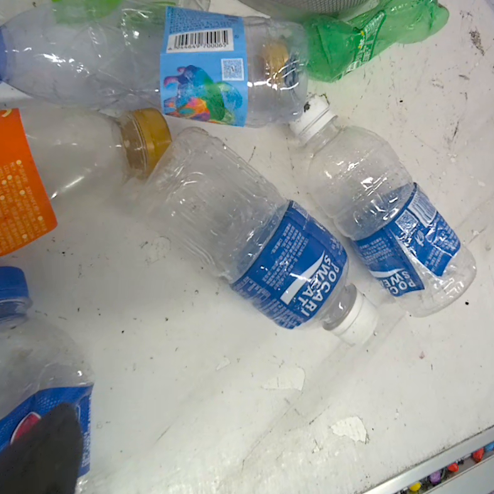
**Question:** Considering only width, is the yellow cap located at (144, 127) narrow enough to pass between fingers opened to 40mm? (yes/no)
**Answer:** Yes.

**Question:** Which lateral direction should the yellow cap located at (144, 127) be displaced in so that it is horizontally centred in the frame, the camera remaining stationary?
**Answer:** Right.

